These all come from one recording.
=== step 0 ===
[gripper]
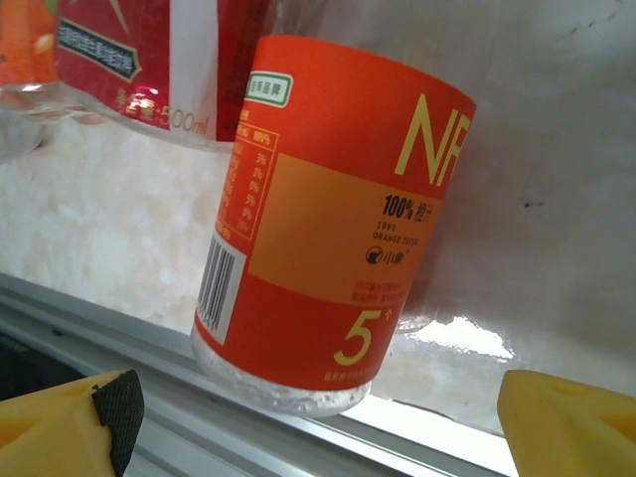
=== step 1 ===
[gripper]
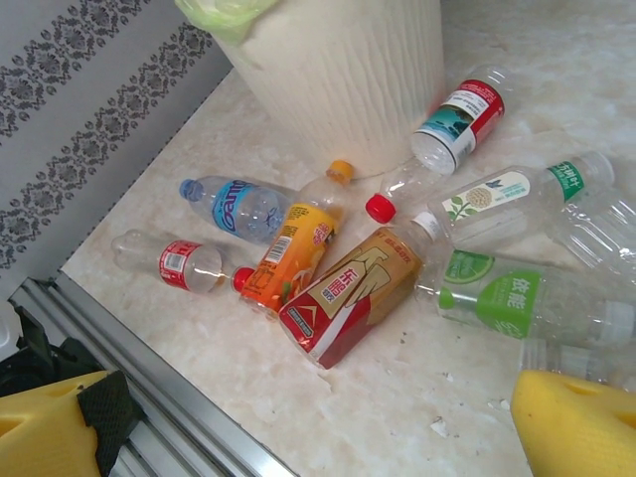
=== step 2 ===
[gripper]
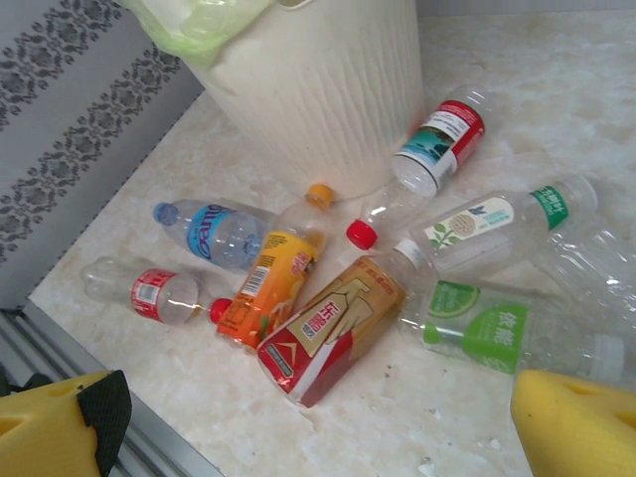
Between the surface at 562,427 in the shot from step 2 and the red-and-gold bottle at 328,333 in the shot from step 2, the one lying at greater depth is the red-and-gold bottle at 328,333 in the shot from step 2.
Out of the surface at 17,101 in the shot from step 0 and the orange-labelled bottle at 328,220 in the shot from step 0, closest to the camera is the orange-labelled bottle at 328,220 in the shot from step 0.
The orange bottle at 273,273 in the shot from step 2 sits sixteen inches from the camera.
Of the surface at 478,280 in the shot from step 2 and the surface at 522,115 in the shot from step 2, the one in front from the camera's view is the surface at 478,280 in the shot from step 2.
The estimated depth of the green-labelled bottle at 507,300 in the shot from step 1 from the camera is twelve inches.
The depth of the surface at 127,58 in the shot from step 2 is twenty-eight inches.
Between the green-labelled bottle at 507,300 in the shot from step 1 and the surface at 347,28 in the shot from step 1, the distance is ten inches.
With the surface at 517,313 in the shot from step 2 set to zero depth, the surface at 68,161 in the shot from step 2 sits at fifteen inches.
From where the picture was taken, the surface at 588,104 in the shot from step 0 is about four inches away.
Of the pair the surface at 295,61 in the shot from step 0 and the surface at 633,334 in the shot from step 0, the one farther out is the surface at 633,334 in the shot from step 0.
